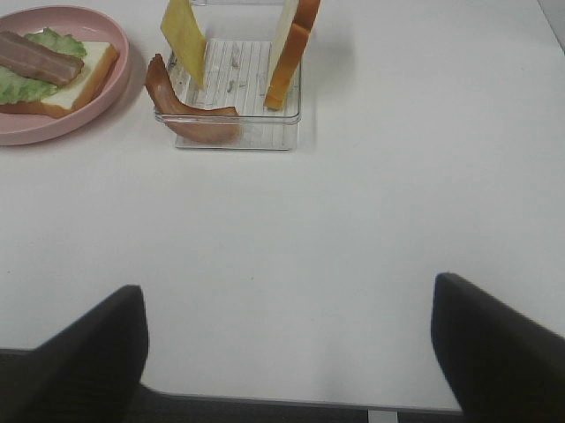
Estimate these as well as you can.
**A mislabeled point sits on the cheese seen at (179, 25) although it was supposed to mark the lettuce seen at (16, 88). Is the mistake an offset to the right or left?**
Right

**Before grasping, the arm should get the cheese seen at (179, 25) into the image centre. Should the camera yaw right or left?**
Left

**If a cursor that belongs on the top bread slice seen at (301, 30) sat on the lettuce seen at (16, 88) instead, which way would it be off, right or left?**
Left

